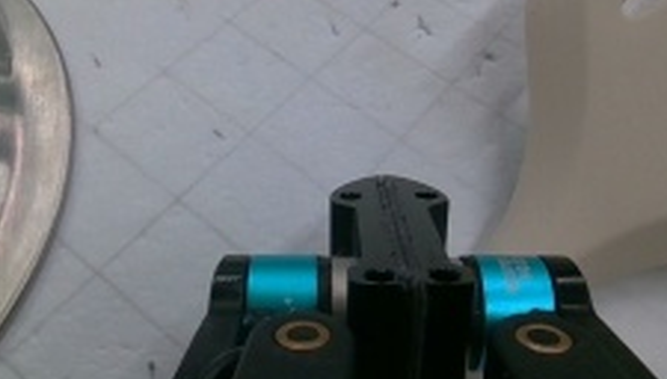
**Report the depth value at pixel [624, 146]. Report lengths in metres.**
0.118 metres

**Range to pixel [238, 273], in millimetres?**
81 millimetres

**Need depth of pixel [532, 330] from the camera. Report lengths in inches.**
2.7 inches

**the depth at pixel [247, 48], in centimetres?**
14.0 centimetres

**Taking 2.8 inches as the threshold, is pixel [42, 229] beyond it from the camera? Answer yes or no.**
Yes

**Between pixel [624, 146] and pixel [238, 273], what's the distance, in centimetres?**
7.6 centimetres

